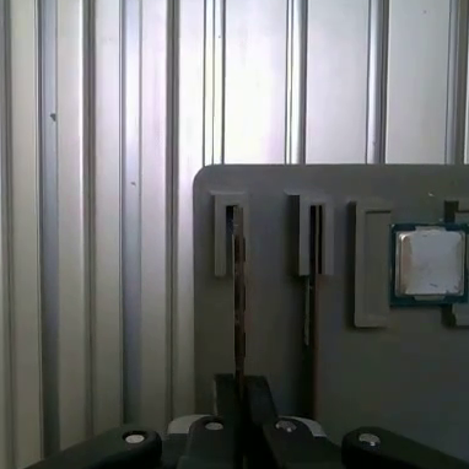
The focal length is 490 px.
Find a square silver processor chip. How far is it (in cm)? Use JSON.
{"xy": [429, 252], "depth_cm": 21.6}
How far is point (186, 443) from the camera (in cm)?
11.3
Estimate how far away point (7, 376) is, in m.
0.235
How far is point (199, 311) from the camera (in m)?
0.228
